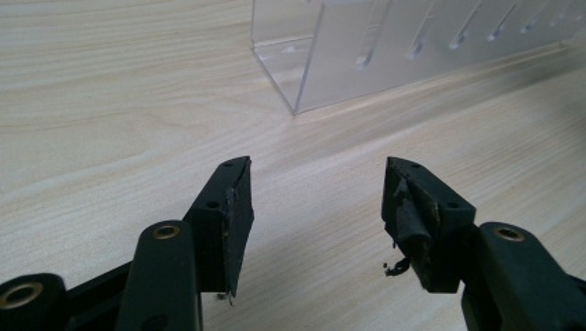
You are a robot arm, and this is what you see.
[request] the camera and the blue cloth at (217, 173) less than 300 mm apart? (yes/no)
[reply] I can't tell, because I don't see any blue cloth.
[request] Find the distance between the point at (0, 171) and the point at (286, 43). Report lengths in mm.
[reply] Just about 173 mm.
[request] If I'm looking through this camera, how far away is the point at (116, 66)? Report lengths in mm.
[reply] Maybe 177 mm.
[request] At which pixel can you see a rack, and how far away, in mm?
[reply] (387, 47), 162 mm
